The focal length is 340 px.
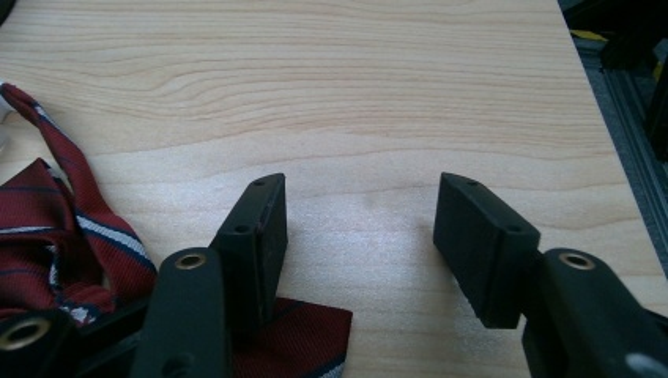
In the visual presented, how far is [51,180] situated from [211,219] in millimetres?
54

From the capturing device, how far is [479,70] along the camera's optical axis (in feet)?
0.495

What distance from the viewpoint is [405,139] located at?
0.433 ft

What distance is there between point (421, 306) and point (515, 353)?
0.028m

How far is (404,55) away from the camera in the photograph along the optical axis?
155 mm

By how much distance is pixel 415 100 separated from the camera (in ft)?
0.466

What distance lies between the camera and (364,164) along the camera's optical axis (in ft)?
0.415

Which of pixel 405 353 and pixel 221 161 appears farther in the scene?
pixel 221 161

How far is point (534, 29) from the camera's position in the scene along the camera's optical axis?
165 mm

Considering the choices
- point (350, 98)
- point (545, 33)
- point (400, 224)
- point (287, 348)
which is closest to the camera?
point (287, 348)

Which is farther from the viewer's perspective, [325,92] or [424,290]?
[325,92]

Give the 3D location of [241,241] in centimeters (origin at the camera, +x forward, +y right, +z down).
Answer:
(6.8, -1.8, 1.0)

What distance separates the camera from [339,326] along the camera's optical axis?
0.315 feet

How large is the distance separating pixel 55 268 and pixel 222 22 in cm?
12.7

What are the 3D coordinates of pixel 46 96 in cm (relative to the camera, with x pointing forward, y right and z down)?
(14.2, -12.0, -3.8)

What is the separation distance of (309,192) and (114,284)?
0.063m

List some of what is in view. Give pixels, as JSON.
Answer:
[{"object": "bow tie", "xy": [54, 237]}]

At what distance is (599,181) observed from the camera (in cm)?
12.4
